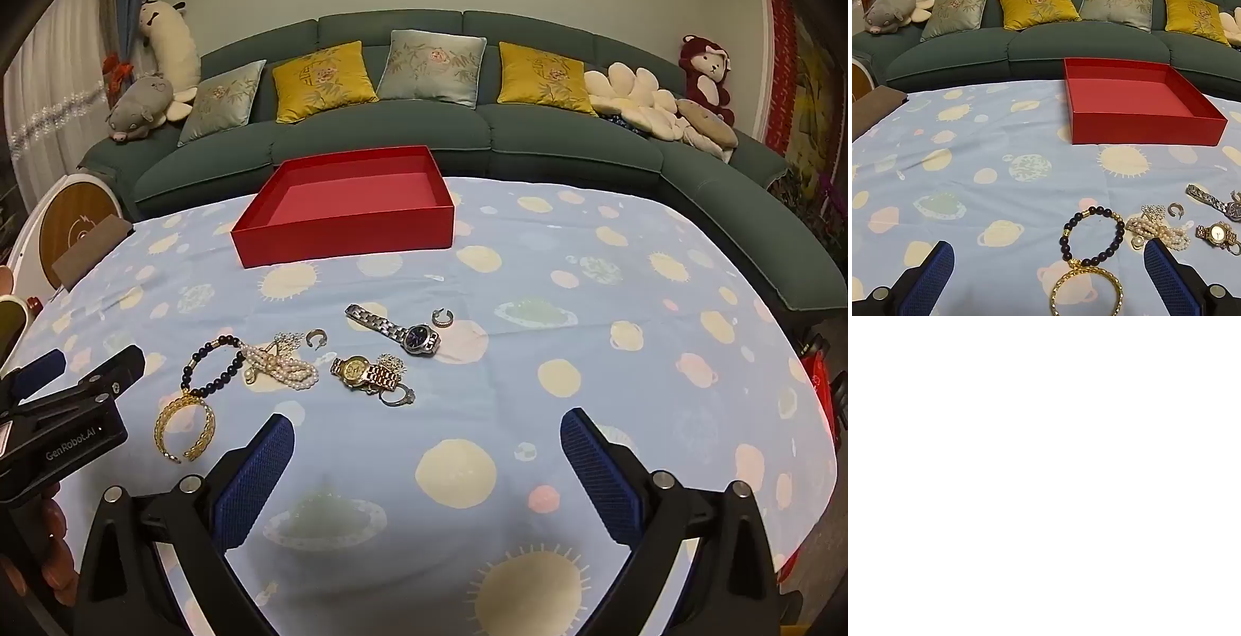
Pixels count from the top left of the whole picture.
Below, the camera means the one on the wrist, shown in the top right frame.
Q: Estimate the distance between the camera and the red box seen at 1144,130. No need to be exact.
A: Around 11 in.
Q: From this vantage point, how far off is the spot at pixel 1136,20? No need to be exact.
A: Around 42 in.
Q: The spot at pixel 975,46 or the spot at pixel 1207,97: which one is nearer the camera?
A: The spot at pixel 1207,97.
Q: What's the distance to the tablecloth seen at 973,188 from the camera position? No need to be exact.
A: Around 10 in.
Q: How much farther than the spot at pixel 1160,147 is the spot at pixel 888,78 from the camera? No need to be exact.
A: Around 28 in.
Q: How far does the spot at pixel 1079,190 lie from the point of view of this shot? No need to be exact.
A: Around 10 in.
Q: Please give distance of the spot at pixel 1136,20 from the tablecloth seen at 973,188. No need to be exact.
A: Around 51 in.
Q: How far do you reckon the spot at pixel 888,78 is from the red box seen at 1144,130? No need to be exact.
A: Around 50 in.
